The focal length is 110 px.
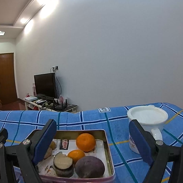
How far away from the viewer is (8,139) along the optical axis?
238mm

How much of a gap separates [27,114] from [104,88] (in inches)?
41.78

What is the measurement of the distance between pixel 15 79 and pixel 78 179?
4.665 m

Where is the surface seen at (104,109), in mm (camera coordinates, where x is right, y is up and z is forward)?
(44, -61, 345)

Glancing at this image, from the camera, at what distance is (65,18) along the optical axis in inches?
57.93

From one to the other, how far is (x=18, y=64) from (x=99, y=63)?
340.3cm

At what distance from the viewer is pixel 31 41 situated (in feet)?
7.610

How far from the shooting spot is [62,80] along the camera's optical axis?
5.684ft

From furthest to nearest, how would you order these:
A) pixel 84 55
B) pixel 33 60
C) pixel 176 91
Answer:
pixel 33 60 → pixel 84 55 → pixel 176 91

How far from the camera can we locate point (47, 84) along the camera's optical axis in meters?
1.804

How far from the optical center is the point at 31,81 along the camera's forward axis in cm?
255.3

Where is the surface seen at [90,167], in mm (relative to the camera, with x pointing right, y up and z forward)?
(-2, -119, 134)

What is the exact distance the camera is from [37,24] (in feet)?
6.707

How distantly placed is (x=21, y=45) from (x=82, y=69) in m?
2.983

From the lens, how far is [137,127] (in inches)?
3.63

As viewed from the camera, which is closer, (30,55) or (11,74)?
(30,55)

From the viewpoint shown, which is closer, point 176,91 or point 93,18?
point 176,91

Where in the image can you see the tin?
(109, 146)
